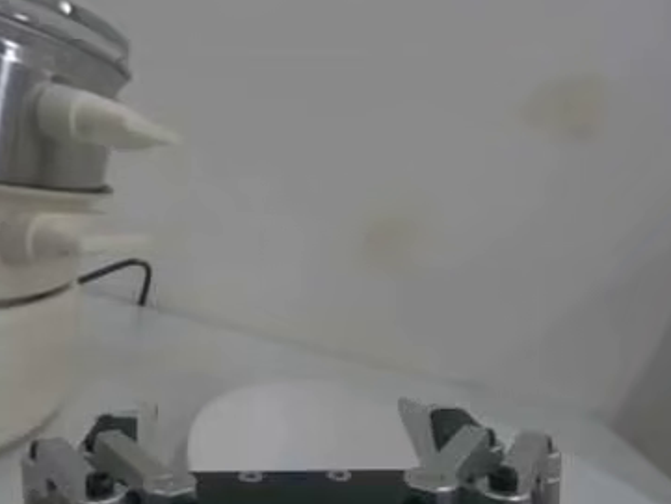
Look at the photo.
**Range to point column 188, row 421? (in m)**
Maybe 0.42 m.

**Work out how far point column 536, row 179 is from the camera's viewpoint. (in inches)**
The camera is 27 in from point column 536, row 179.

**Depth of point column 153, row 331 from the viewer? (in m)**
0.61 m.

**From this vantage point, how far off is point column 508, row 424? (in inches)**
About 24 in from the camera.

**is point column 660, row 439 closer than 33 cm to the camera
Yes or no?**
no

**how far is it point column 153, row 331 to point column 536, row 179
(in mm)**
It comes to 432 mm.

